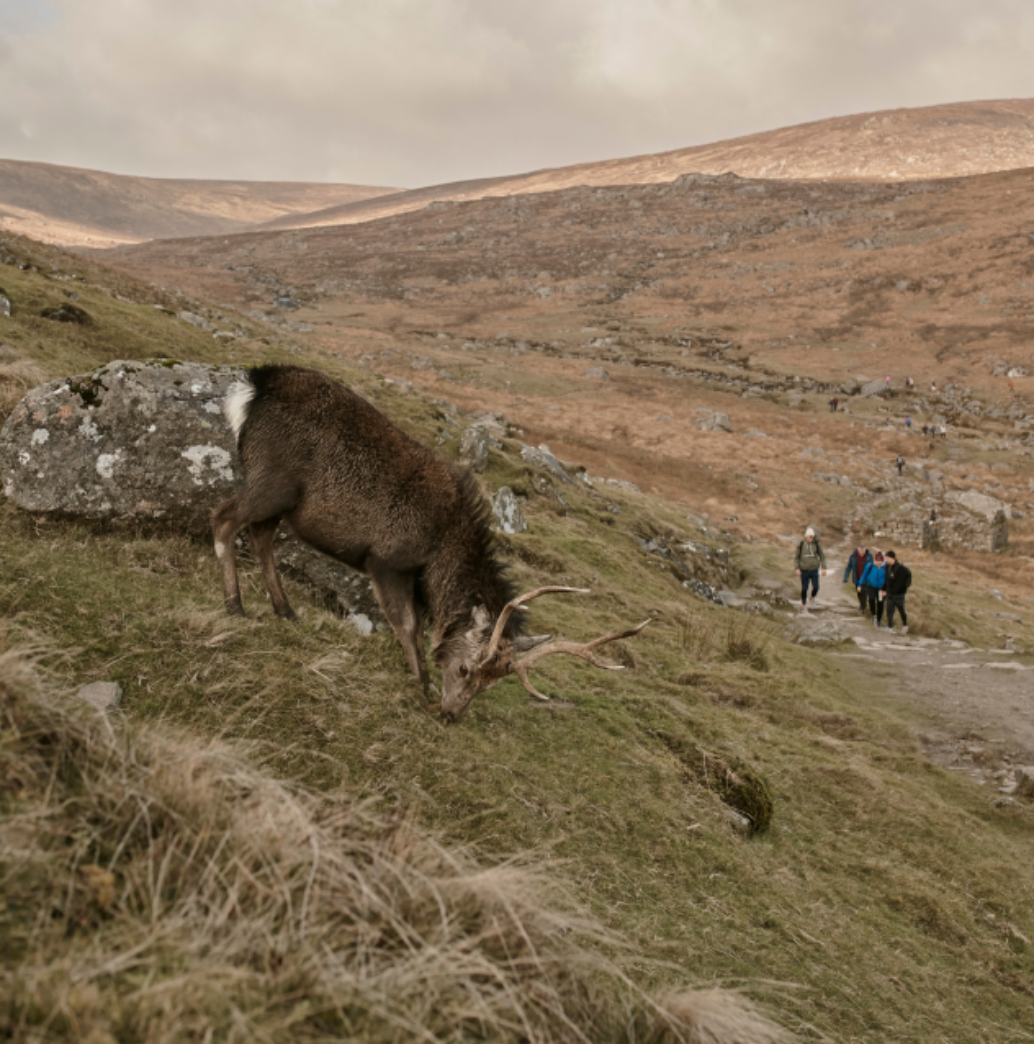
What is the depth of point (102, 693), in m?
4.758
